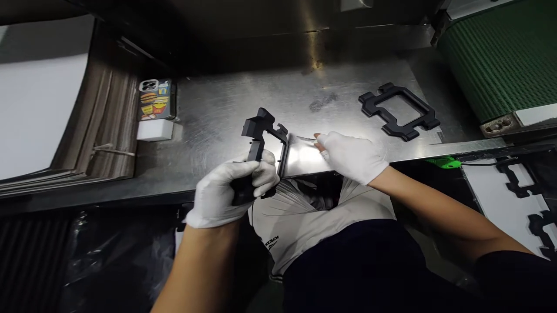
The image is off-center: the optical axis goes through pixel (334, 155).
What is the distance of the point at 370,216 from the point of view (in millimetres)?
427

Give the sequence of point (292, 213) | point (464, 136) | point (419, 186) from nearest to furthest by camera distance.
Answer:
point (419, 186), point (464, 136), point (292, 213)

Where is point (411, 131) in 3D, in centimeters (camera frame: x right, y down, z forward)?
(17.6, -7.2, 32.6)

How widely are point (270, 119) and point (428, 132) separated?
354mm

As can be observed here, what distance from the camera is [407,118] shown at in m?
0.35

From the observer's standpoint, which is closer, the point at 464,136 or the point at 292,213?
the point at 464,136

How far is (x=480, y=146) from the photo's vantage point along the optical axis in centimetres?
33.8

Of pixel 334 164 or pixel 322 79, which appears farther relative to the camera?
pixel 322 79

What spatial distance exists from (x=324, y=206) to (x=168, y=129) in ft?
2.05

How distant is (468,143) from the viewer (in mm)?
338

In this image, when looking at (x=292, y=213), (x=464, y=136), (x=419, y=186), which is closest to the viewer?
(x=419, y=186)

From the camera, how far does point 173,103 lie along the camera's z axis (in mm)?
361

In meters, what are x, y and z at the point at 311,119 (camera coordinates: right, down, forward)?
(-0.058, -0.118, 0.350)

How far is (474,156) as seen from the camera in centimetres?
45.0

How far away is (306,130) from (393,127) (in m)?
0.20

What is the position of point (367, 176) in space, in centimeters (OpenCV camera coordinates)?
(5.0, 4.4, 22.1)

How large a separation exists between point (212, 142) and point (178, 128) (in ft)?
0.37

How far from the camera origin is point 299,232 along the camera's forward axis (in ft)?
1.29

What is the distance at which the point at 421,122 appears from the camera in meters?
0.33

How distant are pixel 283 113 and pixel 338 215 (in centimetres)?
41.2

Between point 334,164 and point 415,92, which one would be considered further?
point 415,92

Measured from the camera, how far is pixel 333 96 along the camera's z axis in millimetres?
369

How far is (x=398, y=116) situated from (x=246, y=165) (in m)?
0.35
